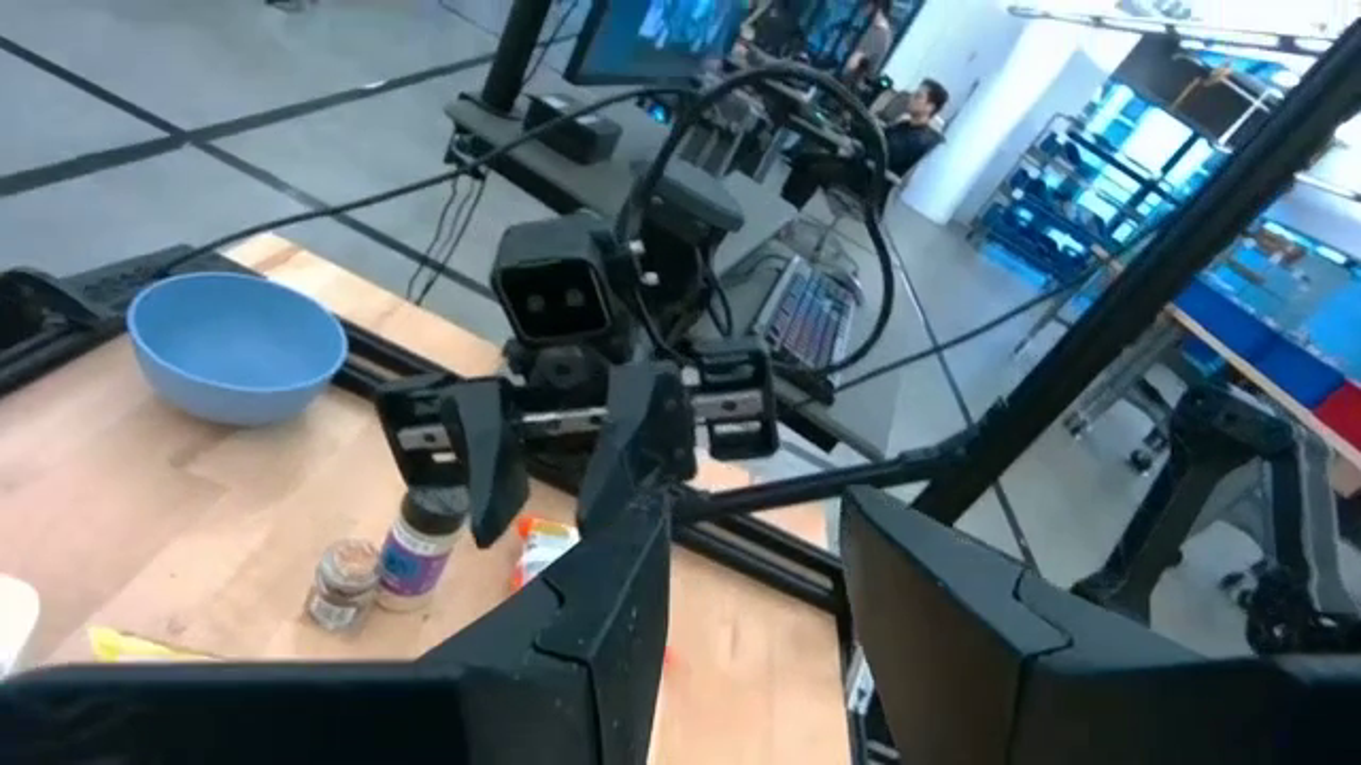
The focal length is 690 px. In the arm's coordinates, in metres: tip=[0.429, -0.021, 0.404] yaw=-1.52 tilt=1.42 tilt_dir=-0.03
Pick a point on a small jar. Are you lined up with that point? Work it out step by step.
Small jar: pixel (417, 545)
Going straight down, the gripper lands: below the picture
Error right in the picture: about -0.051 m
Error up in the picture: about 0.268 m
Picture right, in the arm's axes = (cos(yaw), sin(yaw)) = (cos(-1.52), sin(-1.52)) = (0.051, -0.999)
Picture up, in the arm's axes = (-sin(yaw), cos(yaw)) = (0.999, 0.051)
Move = error right * picture right + error up * picture up = -0.051 * (0.051, -0.999) + 0.268 * (0.999, 0.051) = (0.265, 0.065) m
New position = tip + move = (0.429, -0.021) + (0.265, 0.065) = (0.694, 0.044) m
Length of the move = sqrt(0.265^2 + 0.065^2) = 0.273 m
Lined up (within 0.02 m)? 0.273 >= 0.02, so no
